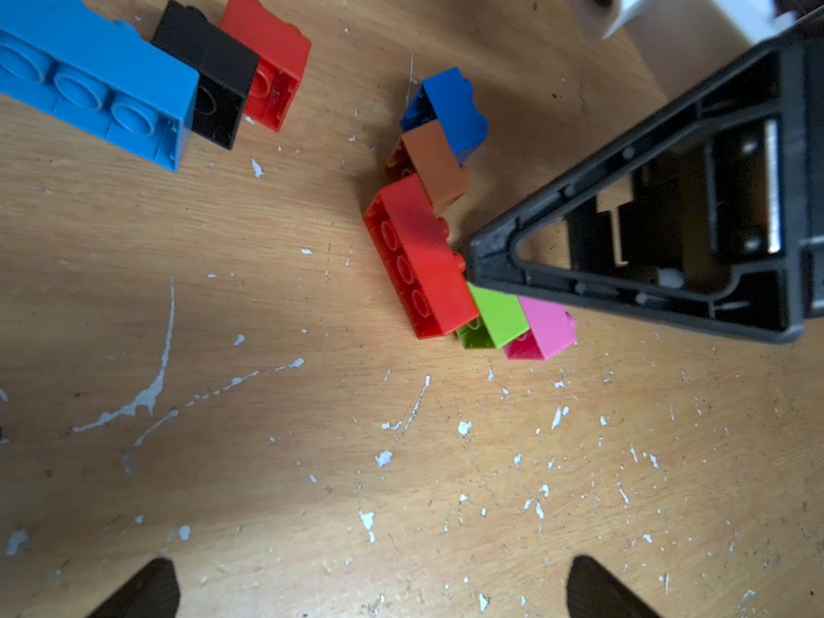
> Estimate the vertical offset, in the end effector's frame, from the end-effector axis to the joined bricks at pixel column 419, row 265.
3.9 cm up
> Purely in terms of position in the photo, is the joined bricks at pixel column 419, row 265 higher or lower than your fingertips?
higher
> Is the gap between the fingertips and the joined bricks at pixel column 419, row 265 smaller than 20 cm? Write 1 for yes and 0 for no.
1
